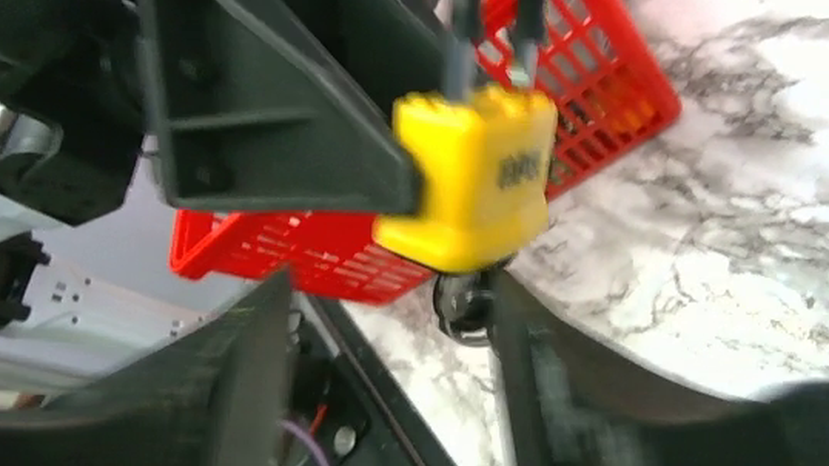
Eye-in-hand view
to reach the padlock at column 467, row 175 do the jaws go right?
Yes

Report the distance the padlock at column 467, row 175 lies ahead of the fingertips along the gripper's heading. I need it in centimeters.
0.5 cm

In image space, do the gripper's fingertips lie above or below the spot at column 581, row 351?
Above

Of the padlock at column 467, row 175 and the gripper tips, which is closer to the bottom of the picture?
The gripper tips

